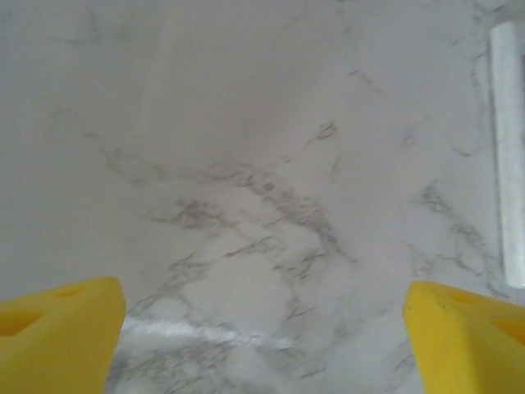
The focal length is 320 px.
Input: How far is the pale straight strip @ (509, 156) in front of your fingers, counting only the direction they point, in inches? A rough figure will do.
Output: 5
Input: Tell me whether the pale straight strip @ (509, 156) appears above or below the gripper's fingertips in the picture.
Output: above
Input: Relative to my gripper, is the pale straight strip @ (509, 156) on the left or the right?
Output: right
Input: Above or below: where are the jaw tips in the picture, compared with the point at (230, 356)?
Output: above
